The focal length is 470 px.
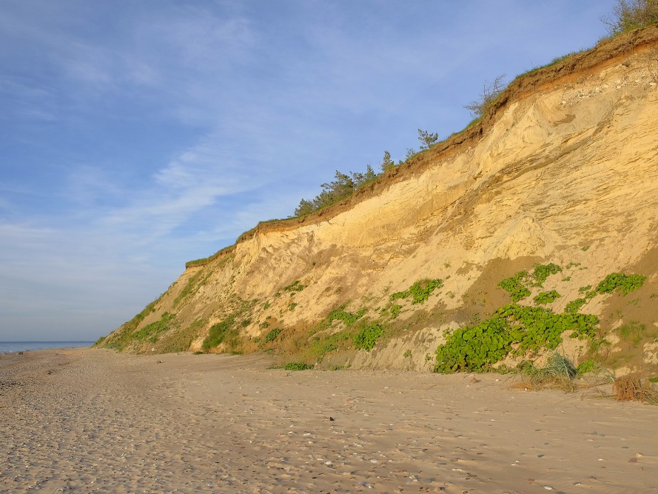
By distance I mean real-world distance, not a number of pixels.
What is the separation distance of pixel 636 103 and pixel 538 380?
981 cm

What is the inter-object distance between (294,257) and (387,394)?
57.3 ft

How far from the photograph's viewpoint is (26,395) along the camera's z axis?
1308 cm

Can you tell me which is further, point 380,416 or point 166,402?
point 166,402

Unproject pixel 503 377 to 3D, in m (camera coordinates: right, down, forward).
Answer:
(3.94, 2.94, 10.51)

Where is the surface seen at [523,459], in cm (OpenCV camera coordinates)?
(210, 229, 502)

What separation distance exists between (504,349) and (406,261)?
7487 mm

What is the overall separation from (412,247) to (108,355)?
22.2 m

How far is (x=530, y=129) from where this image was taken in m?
16.0

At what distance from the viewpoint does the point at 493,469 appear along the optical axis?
4.81 metres

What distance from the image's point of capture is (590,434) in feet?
18.6

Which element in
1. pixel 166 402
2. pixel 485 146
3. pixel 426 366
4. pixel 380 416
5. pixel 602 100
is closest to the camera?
pixel 380 416

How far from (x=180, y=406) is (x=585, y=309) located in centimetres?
953

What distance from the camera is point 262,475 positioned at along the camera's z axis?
5140 millimetres

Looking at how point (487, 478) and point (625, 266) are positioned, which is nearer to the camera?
point (487, 478)

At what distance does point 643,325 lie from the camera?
375 inches

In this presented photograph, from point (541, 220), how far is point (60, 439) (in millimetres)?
13406

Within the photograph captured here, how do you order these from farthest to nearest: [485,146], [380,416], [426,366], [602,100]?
[485,146], [602,100], [426,366], [380,416]

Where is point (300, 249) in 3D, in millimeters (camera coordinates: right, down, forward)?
(-1618, 168, 26475)

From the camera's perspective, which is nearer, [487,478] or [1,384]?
[487,478]

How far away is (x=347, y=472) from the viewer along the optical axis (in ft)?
16.6

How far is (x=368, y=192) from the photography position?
23.3m

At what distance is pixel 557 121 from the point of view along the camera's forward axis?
51.2ft
